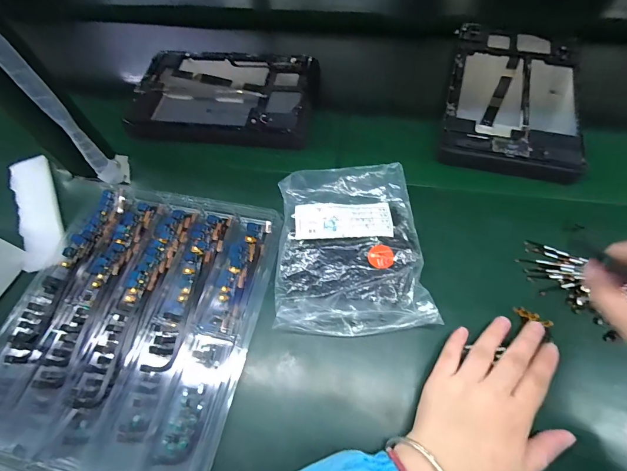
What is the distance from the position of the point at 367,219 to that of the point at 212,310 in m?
0.174

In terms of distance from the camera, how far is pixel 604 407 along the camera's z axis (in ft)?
0.915

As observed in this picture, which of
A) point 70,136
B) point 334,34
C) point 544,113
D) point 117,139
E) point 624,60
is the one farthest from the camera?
point 624,60

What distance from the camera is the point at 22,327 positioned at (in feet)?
1.030

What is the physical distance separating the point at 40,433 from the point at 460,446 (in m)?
0.322

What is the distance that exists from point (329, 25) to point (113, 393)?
609mm

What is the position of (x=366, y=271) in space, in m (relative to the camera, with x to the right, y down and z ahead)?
(0.051, 0.035, 0.323)

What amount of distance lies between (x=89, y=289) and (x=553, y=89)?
0.571 m

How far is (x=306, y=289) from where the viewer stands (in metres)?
0.320

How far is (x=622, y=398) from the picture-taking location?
0.897ft

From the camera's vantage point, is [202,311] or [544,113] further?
[544,113]

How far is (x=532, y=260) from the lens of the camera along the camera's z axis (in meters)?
0.329

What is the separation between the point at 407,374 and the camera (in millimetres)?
294

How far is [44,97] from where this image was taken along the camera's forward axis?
0.307 meters

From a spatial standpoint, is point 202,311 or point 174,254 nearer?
point 202,311

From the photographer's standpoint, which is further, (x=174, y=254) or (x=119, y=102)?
(x=119, y=102)

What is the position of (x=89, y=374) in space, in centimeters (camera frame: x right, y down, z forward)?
(-19.3, 12.0, 28.9)

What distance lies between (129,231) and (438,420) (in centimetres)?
33.9

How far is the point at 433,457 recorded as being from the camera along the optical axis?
0.229 metres

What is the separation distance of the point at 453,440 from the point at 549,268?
192 millimetres

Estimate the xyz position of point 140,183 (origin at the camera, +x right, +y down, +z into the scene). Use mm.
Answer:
(-217, -65, 422)

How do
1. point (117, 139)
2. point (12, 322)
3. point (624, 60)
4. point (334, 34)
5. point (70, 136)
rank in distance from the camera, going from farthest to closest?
1. point (624, 60)
2. point (334, 34)
3. point (117, 139)
4. point (70, 136)
5. point (12, 322)

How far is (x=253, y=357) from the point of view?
30.5 centimetres
